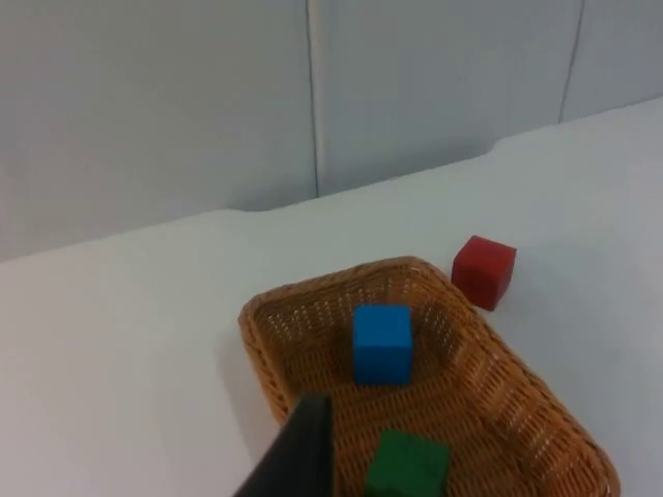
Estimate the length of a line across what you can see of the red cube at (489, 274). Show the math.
Physical size ≈ 6.1 cm
Edges: (454, 263), (509, 281)
Size in the image = sqrt((509 - 454)^2 + (281 - 263)^2) = 58 px
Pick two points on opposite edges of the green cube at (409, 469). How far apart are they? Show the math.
Physical size ≈ 4.9 cm
Edges: (373, 462), (445, 476)
Size in the image = sqrt((445 - 373)^2 + (476 - 462)^2) = 73 px
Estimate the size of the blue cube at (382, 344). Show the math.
Physical size ≈ 6.7 cm
Edges: (382, 305), (382, 383)
Size in the image = 383 - 305 = 78 px
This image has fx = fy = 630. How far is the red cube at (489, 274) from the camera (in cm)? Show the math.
Distance from the camera = focal length * physical size / size in the image = 630 * 6.1 / 58 = 66.3 cm
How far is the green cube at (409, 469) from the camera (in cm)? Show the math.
Distance from the camera = focal length * physical size / size in the image = 630 * 4.9 / 73 = 42.3 cm
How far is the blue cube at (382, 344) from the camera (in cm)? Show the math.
Distance from the camera = focal length * physical size / size in the image = 630 * 6.7 / 78 = 54.1 cm
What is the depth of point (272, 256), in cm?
72.7
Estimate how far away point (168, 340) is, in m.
0.620
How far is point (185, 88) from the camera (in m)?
0.695
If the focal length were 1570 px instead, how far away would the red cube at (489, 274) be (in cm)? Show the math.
Distance from the camera = focal length * physical size / size in the image = 1570 * 6.1 / 58 = 165.1 cm
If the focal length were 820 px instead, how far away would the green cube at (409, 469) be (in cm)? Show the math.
Distance from the camera = focal length * physical size / size in the image = 820 * 4.9 / 73 = 55.0 cm
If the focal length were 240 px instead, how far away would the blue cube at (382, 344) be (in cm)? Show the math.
Distance from the camera = focal length * physical size / size in the image = 240 * 6.7 / 78 = 20.6 cm
